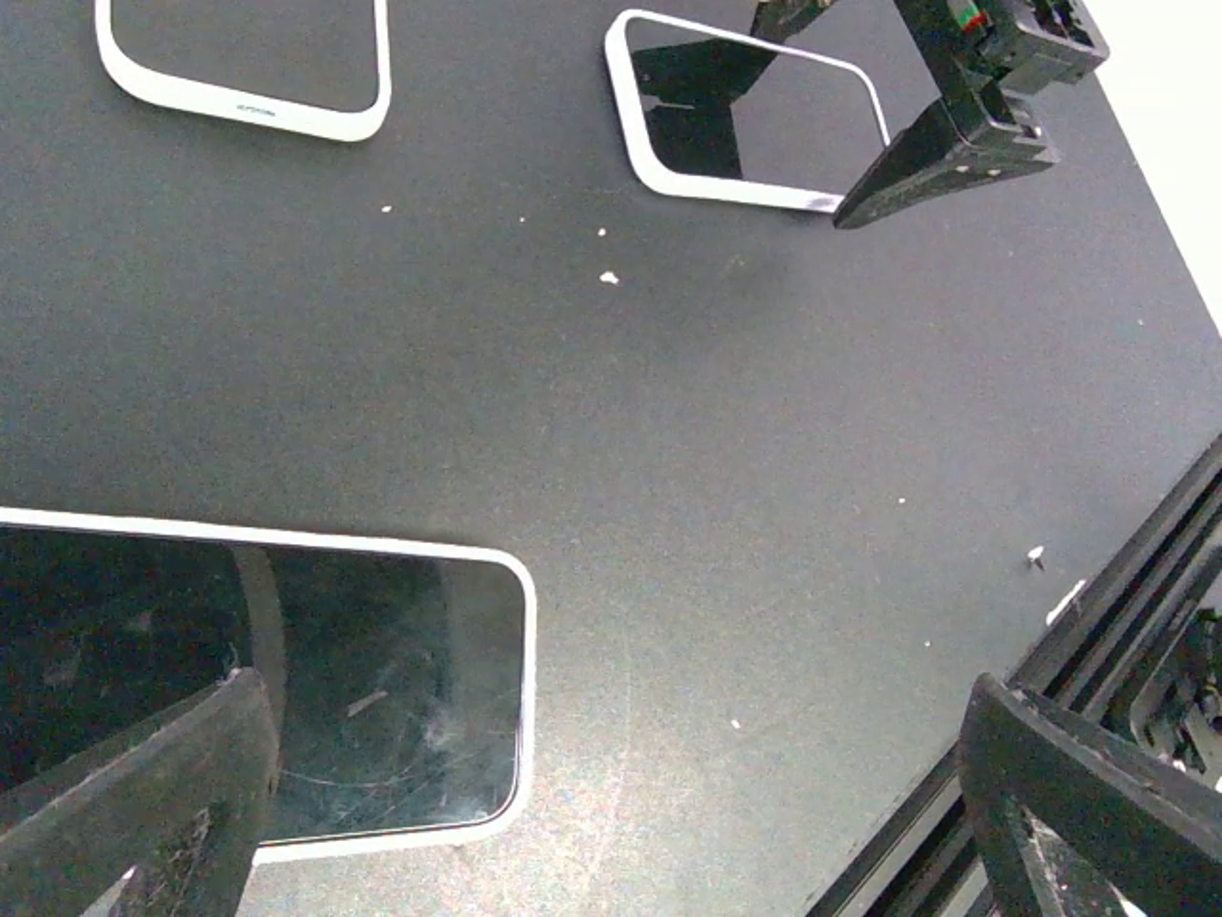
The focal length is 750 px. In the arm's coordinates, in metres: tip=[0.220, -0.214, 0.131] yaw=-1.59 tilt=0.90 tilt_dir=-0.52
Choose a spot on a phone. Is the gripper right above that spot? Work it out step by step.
Phone: pixel (732, 115)
Going straight down, the gripper lands at: (386, 712)
Offset right in the image ≈ 0.122 m
Offset up in the image ≈ 0.242 m
Image right, in the arm's axes = (cos(yaw), sin(yaw)) = (cos(-1.59), sin(-1.59)) = (-0.019, -1.000)
Image up, in the arm's axes = (-sin(yaw), cos(yaw)) = (1.000, -0.019)
Move = offset right · image right + offset up · image up = 0.122 · (-0.019, -1.000) + 0.242 · (1.000, -0.019) = (0.240, -0.127) m
New position = tip + move = (0.220, -0.214) + (0.240, -0.127) = (0.460, -0.341) m
Distance to move = √(0.240² + (-0.127)²) = 0.272 m
Lined up (within 0.02 m)? 0.272 ≥ 0.02, so no
